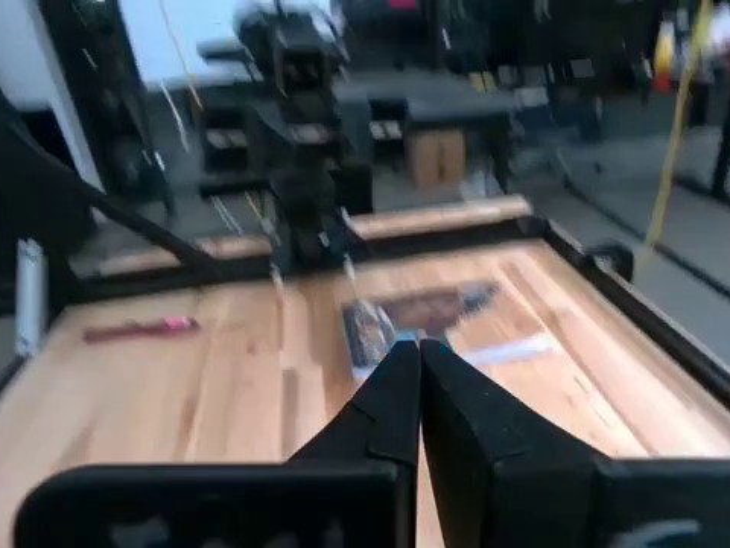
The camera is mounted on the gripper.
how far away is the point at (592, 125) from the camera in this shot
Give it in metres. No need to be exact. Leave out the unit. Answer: 3.34
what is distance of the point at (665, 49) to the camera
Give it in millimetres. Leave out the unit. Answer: 2204
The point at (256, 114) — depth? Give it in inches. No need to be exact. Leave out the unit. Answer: 17
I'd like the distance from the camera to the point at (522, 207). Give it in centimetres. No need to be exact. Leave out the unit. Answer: 85
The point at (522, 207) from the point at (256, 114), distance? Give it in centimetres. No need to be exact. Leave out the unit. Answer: 56
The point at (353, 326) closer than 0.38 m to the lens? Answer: No.
